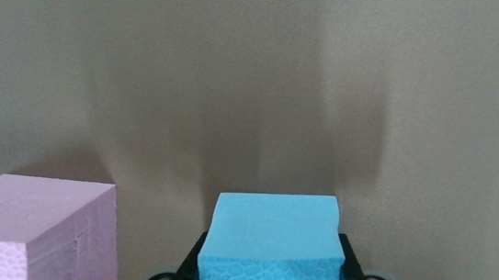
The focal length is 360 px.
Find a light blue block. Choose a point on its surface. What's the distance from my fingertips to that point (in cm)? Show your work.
Where the fingertips would meet: pixel (274, 264), depth: about 16.4 cm
Light blue block: pixel (270, 258), depth: about 12.3 cm
Ahead = object depth - fingertip depth = 12.3 - 16.4 = -4.1 cm
Right of the fingertips: about 0.1 cm
Down from the fingertips: about -1.8 cm
Straight-line distance = sqrt(ahead^2 + right^2 + down^2) = sqrt((-4.1)^2 + 0.1^2 + (-1.8)^2) = 4.5 cm
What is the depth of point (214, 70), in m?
0.171
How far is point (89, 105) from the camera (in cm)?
17.6
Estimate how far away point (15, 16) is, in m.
0.169
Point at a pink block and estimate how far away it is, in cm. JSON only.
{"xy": [58, 222], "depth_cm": 14.3}
